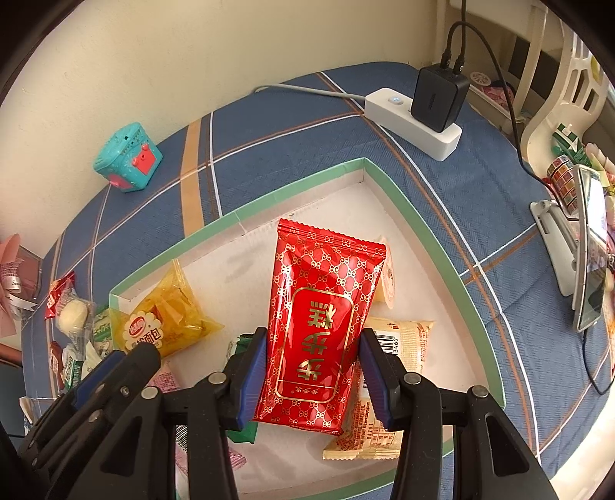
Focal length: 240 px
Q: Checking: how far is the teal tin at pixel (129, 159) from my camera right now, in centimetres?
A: It's about 21.8 cm away.
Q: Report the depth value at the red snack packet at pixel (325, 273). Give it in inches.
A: 4.4 in, roughly.
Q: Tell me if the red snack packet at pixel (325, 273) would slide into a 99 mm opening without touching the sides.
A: yep
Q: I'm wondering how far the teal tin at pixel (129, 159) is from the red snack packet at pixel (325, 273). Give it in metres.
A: Around 0.309 m.
